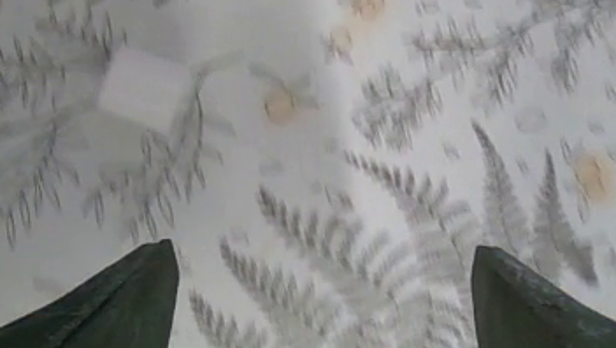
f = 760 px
The spot at 471,246 and the spot at 32,262: distance? Answer in centimetres. Answer: approx. 13.5 cm
Can you tell how far the spot at 90,58 is from the camera? Answer in centimetres. Answer: approx. 21.7 cm
the depth at the spot at 376,343? Answer in centimetres. Answer: approx. 24.2 cm
Quick one: depth of the spot at 74,185? Answer in centimetres. Answer: approx. 22.0 cm
